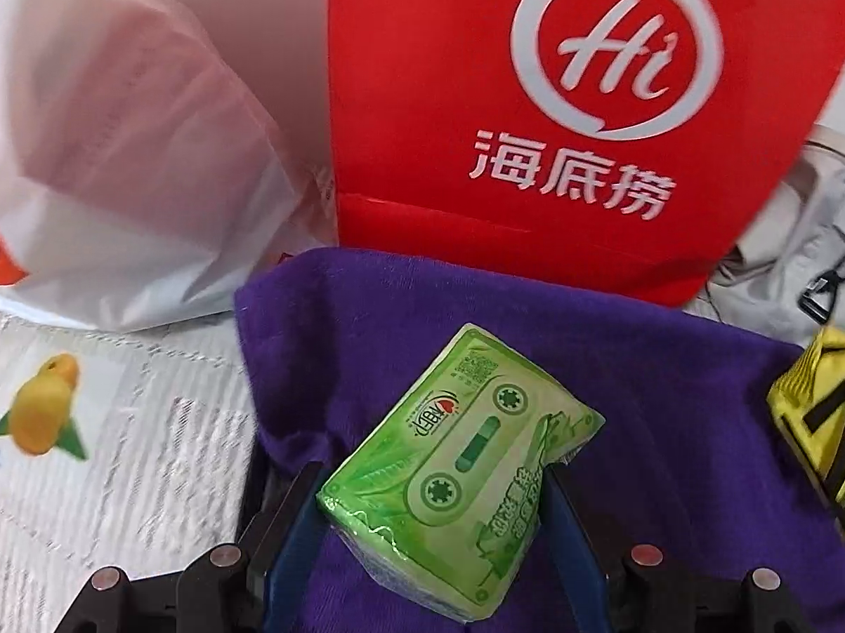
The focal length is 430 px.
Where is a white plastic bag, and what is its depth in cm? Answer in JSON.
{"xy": [88, 156], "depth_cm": 9.9}
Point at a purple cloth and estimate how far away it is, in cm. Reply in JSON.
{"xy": [689, 464], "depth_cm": 20.5}
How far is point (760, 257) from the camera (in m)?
0.217
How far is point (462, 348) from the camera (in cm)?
12.8
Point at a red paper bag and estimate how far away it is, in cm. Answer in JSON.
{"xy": [576, 78], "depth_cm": 13.4}
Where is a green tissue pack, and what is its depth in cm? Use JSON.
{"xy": [435, 502], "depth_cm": 10.0}
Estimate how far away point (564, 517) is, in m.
0.094
